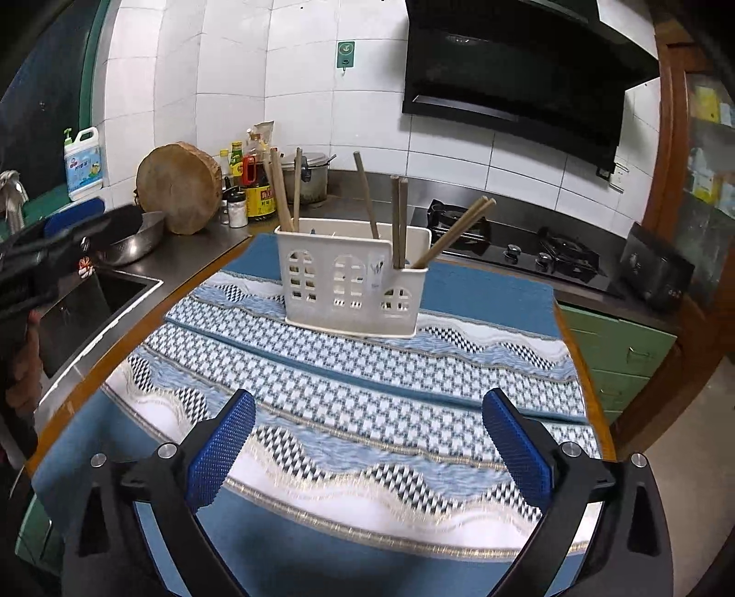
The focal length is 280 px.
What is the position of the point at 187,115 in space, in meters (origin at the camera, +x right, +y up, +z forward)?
(-0.599, 0.662, 0.633)

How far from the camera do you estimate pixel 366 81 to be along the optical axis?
0.838 metres

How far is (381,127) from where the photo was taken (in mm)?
947

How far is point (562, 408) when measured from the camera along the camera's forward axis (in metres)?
0.293

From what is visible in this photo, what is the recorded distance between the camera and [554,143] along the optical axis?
75.1 centimetres

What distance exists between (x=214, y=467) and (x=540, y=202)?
4.180 ft

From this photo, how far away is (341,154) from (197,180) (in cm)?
62.4

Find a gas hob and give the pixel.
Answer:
[520, 250]

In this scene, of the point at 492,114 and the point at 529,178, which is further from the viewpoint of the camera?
the point at 529,178

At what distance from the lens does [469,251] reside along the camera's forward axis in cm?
73.8

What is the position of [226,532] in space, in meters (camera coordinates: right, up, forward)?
(-0.125, -0.197, 0.173)

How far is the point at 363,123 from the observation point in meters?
0.951

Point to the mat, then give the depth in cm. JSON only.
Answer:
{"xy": [349, 394], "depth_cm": 31.8}

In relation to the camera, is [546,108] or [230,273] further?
[546,108]

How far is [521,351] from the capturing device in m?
0.382

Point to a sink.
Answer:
(87, 299)

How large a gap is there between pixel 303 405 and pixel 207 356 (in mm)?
160

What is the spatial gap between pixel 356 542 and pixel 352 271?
292 mm

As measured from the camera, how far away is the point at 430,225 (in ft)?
2.804

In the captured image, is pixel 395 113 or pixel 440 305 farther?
pixel 395 113
